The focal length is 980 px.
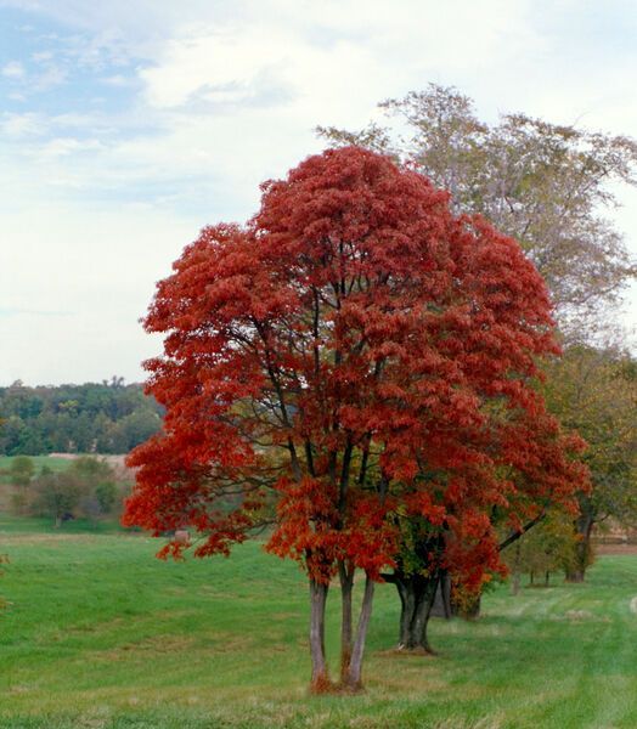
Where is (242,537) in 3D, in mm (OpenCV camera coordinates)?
(-1736, 3959, 22375)

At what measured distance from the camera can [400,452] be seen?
63.4 feet

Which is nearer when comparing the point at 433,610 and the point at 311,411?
the point at 311,411

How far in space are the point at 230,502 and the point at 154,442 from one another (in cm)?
465

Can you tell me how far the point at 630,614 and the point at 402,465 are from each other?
3295 centimetres

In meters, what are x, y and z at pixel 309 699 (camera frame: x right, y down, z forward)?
(-0.18, 6.72, 19.64)

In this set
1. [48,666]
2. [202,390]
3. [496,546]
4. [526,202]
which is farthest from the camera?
[526,202]

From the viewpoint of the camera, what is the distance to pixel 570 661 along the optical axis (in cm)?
2853

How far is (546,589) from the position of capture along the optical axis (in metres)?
69.4

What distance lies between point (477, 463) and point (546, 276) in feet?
50.9

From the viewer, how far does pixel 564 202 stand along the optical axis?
35312 millimetres

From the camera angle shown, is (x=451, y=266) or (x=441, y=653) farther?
(x=441, y=653)

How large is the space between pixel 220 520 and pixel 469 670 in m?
8.54

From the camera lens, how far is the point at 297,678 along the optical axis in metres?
25.3

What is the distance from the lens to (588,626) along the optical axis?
4053 centimetres

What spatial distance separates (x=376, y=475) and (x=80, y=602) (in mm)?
23177

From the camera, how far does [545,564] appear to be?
2350 inches

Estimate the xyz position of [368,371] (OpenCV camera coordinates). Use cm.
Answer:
(105, 14, 2030)

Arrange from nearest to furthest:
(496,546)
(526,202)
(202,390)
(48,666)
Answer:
(202,390)
(496,546)
(48,666)
(526,202)

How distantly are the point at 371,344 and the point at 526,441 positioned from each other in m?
5.00

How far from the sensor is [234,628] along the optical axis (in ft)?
131

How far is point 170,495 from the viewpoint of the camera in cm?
2139

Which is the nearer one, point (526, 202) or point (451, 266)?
point (451, 266)
